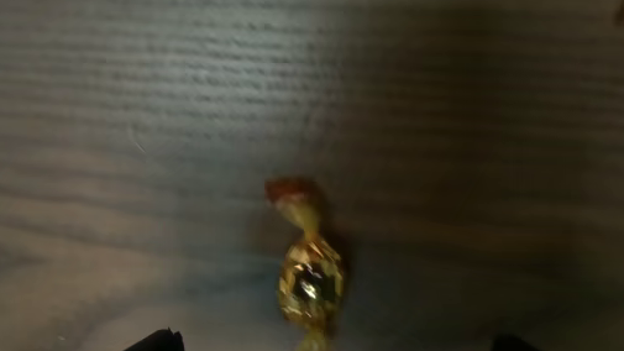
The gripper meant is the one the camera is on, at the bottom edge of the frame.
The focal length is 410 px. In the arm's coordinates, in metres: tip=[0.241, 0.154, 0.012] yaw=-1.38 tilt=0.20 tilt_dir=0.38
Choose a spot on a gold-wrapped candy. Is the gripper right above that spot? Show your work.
Gold-wrapped candy: at (308, 281)
Spot straight below the gripper: (345, 296)
Error right in the picture ≈ -0.010 m
Error up in the picture ≈ 0.005 m
Picture right, in the arm's axes = (cos(yaw), sin(yaw)) = (cos(-1.38), sin(-1.38)) = (0.190, -0.982)
Picture up, in the arm's axes = (-sin(yaw), cos(yaw)) = (0.982, 0.190)
Move = error right · picture right + error up · picture up = -0.010 · (0.190, -0.982) + 0.005 · (0.982, 0.190) = (0.003, 0.011) m
New position = tip + move = (0.241, 0.154) + (0.003, 0.011) = (0.244, 0.165) m
Distance to move = √(0.003² + 0.011²) = 0.011 m
Lined up (within 0.02 m)? 0.011 < 0.02, so yes
